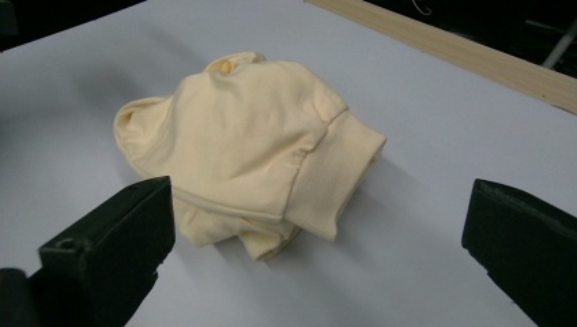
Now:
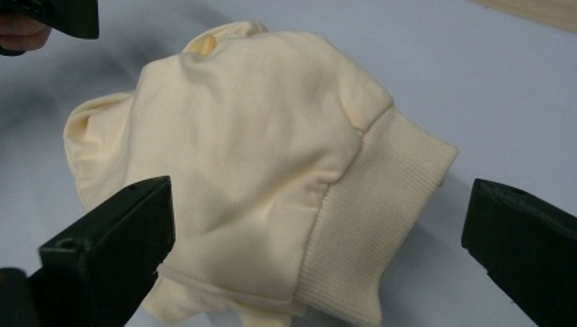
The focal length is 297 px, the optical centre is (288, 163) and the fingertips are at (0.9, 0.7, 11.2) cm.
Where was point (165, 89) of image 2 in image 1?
[200, 92]
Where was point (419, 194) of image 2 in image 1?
[362, 162]
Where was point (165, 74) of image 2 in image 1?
[199, 83]
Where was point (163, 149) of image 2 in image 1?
[202, 129]
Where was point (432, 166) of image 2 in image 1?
[369, 146]
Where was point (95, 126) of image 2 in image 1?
[137, 119]
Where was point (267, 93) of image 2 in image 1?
[269, 97]
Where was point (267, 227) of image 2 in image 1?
[268, 175]
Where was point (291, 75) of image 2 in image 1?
[285, 87]
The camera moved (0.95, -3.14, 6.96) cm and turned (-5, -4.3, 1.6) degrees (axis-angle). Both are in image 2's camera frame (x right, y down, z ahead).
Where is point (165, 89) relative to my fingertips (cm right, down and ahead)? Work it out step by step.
Match in image 1: (200, 92)
Lens distortion: small
Without the rotation = (200, 92) rotated by (5, 4.3, -1.6) degrees = (220, 68)
Shift in x = 220 - 165 = 55 px
Pixels from centre = 220 - 288 = -68 px
Depth = (focal length * move right - pixels from centre * move ahead) / shift = (297 * 0.95 - (-68) * 6.96) / 55 = (282.15 - (-473.28)) / 55 = 755.43 / 55 = 13.7 cm
Right of the camera = (x - centre x) * depth / focal length = (165 - 288) * 13.7 / 297 = -5.7 cm
Down from the camera = (y - centre y) * depth / focal length = (89 - 163) * 13.7 / 297 = -3.4 cm
From the fingertips = (right, down, depth) - fingertips = (-5.7, -3.4, 13.7) - (0.9, 0.7, 11.2) = (-6.6, -4.1, 2.5) cm
Would closing now pinch that exact spot? no
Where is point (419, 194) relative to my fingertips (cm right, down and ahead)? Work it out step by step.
Match in image 1: (362, 162)
Lens distortion: small
Without the rotation = (362, 162) rotated by (5, 4.3, -1.6) degrees = (386, 133)
Shift in y = 133 - 194 = -61 px
Pixels from centre = 133 - 163 = -30 px
Depth = (focal length * move down - pixels from centre * move ahead) / shift = (297 * (-3.14) - (-30) * 6.96) / (-61) = (-932.58 - (-208.8)) / (-61) = -723.78 / (-61) = 11.9 cm
Right of the camera = (x - centre x) * depth / focal length = (419 - 288) * 11.9 / 297 = 5.2 cm
Down from the camera = (y - centre y) * depth / focal length = (194 - 163) * 11.9 / 297 = 1.2 cm
From the fingertips = (right, down, depth) - fingertips = (5.2, 1.2, 11.9) - (0.9, 0.7, 11.2) = (4.3, 0.5, 0.7) cm
Would closing now pinch that exact spot? maybe
